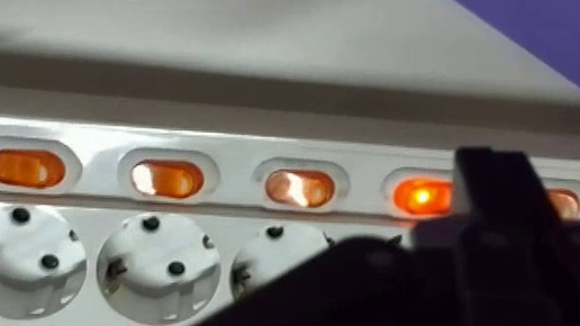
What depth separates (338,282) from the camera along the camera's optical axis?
11.5 centimetres

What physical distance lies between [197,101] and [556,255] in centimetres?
18.9

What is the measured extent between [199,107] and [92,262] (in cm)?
6.2

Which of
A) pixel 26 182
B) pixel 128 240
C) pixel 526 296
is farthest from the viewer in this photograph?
pixel 128 240

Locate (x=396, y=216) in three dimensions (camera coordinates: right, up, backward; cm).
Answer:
(3.5, -1.8, -27.4)

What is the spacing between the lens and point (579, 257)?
0.399ft

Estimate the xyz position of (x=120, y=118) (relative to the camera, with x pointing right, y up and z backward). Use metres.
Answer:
(-0.053, 0.014, -0.263)

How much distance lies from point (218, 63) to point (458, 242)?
0.579 feet

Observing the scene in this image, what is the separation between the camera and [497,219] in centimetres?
13.5

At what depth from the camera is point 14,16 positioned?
28.0cm

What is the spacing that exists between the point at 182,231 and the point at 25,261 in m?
0.053

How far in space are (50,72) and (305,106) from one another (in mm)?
89

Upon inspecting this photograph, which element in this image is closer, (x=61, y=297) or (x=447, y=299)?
(x=447, y=299)

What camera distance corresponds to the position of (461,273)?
0.384 ft

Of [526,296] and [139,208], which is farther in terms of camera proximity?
[139,208]

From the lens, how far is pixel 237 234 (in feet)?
0.880

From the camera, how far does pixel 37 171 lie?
25.7cm

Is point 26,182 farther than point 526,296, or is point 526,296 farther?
point 26,182

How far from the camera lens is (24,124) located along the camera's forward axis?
0.835ft

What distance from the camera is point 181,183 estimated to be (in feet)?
0.862

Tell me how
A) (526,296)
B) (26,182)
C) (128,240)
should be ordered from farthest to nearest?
(128,240) → (26,182) → (526,296)

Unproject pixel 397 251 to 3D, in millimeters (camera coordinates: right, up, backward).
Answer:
(16, -13, -123)

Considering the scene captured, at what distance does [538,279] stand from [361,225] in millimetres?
158
